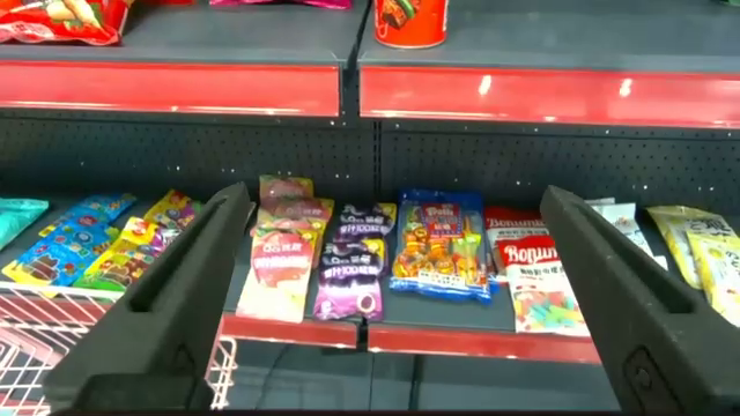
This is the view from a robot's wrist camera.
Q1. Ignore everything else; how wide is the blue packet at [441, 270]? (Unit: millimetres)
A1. 152 mm

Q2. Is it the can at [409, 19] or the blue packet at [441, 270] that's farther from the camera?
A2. The blue packet

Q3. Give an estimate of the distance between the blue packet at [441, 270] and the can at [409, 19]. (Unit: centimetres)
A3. 40.3 cm

